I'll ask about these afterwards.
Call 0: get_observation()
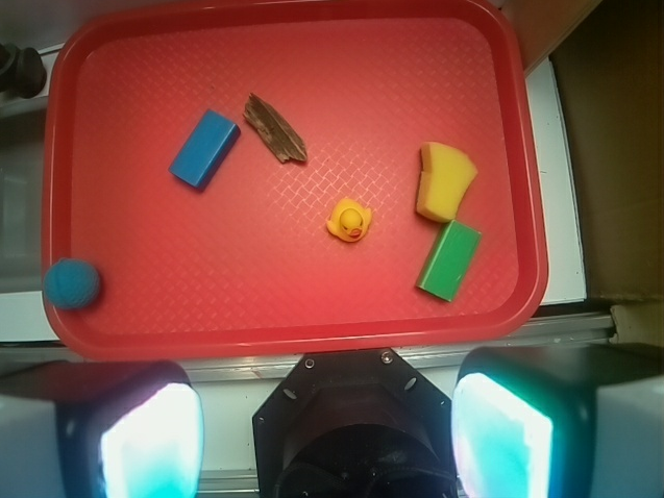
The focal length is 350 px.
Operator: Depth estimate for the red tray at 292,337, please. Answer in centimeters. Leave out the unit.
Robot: 26.6
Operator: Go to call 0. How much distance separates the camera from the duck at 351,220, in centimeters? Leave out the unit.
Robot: 27.3
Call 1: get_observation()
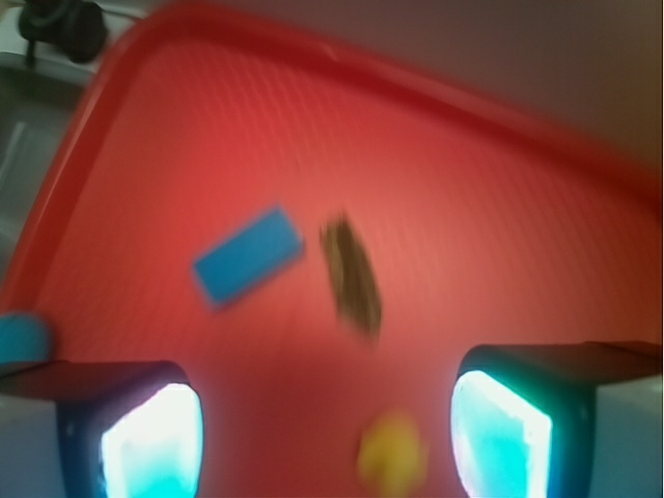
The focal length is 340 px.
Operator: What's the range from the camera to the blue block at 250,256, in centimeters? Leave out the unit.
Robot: 19.3
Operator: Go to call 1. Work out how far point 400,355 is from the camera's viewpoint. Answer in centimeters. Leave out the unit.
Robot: 19.0
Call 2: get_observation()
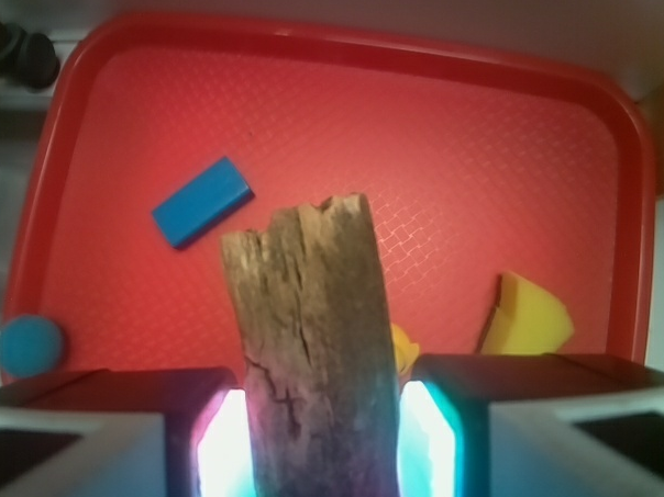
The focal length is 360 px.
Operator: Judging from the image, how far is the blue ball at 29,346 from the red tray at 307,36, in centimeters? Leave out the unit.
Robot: 27.4
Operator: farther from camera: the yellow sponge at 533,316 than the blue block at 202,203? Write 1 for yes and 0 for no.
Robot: 0
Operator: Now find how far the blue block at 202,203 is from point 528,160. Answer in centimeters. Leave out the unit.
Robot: 21.2
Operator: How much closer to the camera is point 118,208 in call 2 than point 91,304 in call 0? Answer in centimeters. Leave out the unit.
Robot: 3.6
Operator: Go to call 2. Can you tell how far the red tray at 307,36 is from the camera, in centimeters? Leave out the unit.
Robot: 23.9
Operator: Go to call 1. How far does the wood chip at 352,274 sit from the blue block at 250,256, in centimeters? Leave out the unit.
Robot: 5.8
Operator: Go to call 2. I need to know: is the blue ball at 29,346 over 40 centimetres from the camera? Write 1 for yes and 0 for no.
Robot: 0
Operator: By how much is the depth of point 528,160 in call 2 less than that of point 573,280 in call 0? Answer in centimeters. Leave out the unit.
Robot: 5.7
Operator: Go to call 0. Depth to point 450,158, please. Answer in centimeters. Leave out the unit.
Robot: 25.8
